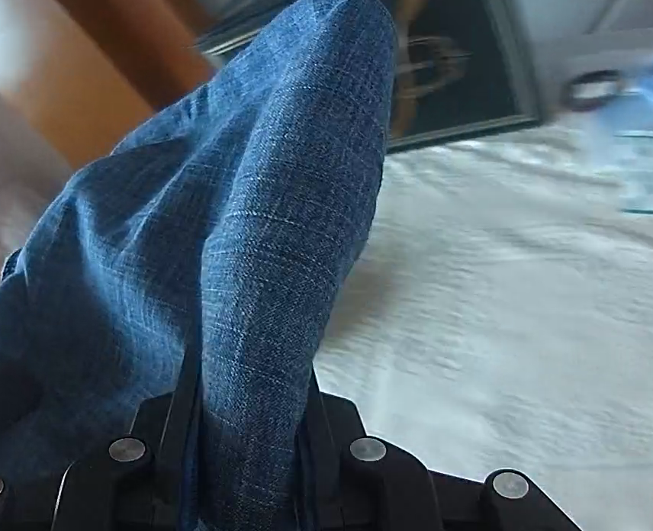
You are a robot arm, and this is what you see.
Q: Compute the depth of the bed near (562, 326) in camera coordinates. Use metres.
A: 0.272
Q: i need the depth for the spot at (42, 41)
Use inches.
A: 20.8
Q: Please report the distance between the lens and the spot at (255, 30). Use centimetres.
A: 34.9
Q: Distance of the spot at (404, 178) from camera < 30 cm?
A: nope
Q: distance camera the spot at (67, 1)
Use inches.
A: 19.0
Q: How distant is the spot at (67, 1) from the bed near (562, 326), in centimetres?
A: 65.7
